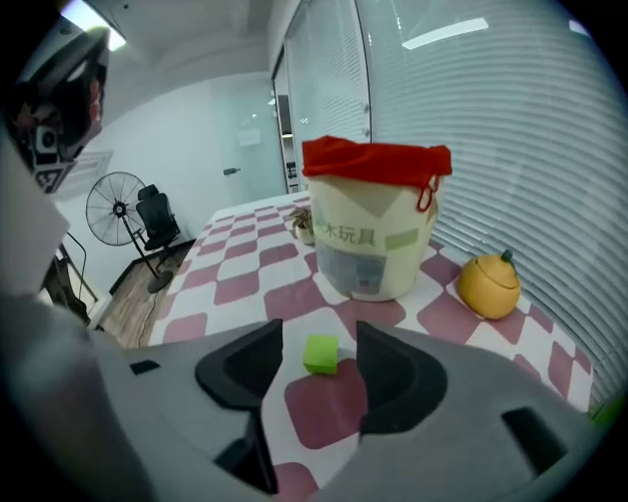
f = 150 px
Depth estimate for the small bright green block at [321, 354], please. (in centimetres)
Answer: 12.5 cm.
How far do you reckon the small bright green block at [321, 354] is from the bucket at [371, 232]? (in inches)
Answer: 5.0 in.
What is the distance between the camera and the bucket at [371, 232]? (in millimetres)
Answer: 144 mm.
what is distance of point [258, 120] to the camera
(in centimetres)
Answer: 171.0 cm.
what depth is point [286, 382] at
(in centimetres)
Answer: 12.7 cm.
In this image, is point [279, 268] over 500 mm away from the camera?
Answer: No.
